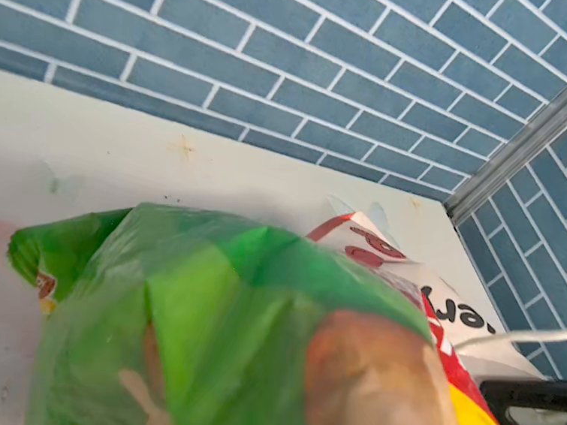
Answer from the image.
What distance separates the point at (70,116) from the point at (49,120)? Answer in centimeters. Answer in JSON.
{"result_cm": 2.1}

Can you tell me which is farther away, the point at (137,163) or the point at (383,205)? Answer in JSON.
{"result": "point at (383,205)"}

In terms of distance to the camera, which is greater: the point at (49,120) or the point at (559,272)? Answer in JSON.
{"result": "point at (559,272)"}

